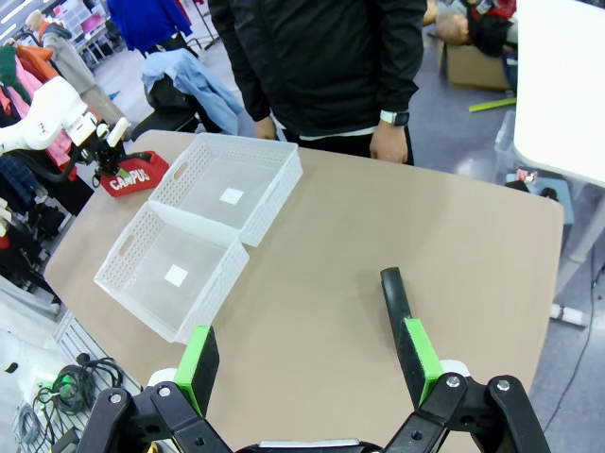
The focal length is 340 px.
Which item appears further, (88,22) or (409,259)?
(88,22)

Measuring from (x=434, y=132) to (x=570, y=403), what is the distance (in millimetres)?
1605

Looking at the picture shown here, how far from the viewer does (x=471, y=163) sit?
1.676 m

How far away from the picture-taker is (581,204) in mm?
1270

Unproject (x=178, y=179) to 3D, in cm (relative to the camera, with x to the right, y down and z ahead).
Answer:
(-29.1, -12.5, 75.6)

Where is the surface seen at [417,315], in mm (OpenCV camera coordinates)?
(168, 121, 476)

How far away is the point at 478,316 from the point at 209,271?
479 millimetres

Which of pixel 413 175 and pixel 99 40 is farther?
pixel 99 40

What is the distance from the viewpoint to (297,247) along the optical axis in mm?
609

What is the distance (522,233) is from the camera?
482 mm

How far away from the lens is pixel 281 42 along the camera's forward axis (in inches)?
23.88

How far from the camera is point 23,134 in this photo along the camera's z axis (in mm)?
573

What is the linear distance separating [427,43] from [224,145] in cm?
250.1

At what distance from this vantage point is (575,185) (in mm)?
1112

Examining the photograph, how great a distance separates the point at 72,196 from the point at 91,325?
1462mm

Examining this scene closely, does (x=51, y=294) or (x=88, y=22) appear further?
(x=88, y=22)

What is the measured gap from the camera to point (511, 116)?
5.341 feet

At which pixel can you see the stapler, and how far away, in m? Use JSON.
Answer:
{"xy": [391, 293], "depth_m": 0.451}
